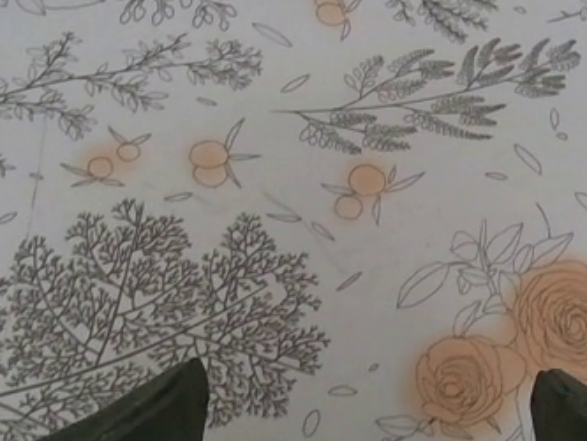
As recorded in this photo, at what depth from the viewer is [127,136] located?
8.28 inches

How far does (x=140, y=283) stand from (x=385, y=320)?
69mm

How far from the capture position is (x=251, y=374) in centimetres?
18.8

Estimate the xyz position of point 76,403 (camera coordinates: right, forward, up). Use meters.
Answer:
(-0.055, 0.181, -0.047)

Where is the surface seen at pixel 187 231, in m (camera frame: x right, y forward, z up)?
(-0.029, 0.201, -0.004)

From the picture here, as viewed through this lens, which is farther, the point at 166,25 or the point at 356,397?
the point at 166,25

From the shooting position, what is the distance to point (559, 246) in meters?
0.213

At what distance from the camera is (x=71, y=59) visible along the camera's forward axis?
21.8 centimetres

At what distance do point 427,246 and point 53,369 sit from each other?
0.109m

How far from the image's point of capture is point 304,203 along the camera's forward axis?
209 mm

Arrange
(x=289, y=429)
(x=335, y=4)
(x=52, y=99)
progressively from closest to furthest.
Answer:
1. (x=289, y=429)
2. (x=52, y=99)
3. (x=335, y=4)

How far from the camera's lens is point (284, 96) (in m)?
0.222

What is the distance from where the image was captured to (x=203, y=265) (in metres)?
0.198

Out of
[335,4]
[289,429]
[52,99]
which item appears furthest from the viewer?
[335,4]

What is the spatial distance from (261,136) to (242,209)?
0.080 feet

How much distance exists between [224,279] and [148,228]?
0.026m

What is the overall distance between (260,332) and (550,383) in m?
0.086

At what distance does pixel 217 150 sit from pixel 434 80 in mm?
76

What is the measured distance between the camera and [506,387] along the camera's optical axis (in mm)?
194

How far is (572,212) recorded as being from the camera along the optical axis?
0.218 m

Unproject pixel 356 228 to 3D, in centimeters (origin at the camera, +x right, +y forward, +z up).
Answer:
(1.9, 20.7, -0.3)

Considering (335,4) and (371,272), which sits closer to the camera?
(371,272)
